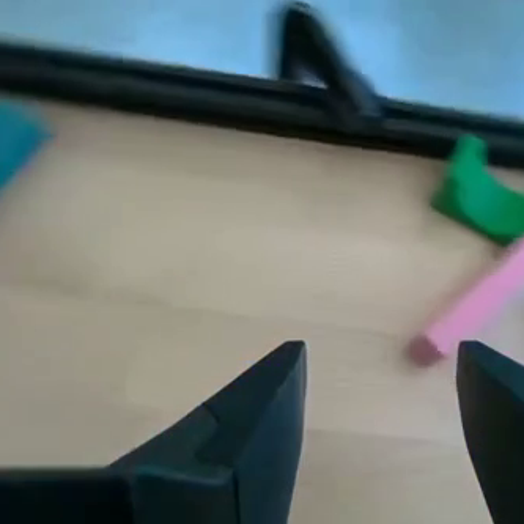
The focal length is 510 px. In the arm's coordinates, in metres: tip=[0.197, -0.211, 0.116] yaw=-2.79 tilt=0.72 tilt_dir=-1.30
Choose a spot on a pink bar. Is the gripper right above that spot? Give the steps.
Pink bar: pixel (480, 295)
Going straight down, the gripper lands at: (336, 422)
Offset right in the picture ≈ 0.064 m
Offset up in the picture ≈ 0.056 m
Picture right, in the arm's axes = (cos(yaw), sin(yaw)) = (cos(-2.79), sin(-2.79)) = (-0.939, -0.344)
Picture up, in the arm's axes = (-sin(yaw), cos(yaw)) = (0.344, -0.939)
Move = offset right × picture right + offset up × picture up = 0.064 × (-0.939, -0.344) + 0.056 × (0.344, -0.939) = (-0.041, -0.075) m
Target = tip + move = (0.197, -0.211) + (-0.041, -0.075) = (0.156, -0.286) m
Length of the move = √((-0.041)² + (-0.075)²) = 0.085 m
Lined up (within 0.02 m)? 0.085 ≥ 0.02, so no
